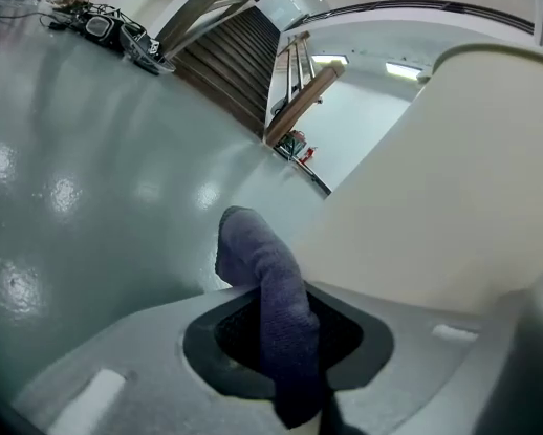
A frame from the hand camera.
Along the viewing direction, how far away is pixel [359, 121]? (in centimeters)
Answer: 221.4 cm
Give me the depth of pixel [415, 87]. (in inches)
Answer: 59.3 in
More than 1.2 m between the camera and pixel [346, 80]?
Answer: Yes
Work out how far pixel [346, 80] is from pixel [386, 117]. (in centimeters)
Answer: 163.4 cm
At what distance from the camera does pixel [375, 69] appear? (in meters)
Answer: 1.919 m
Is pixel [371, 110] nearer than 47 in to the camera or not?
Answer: No
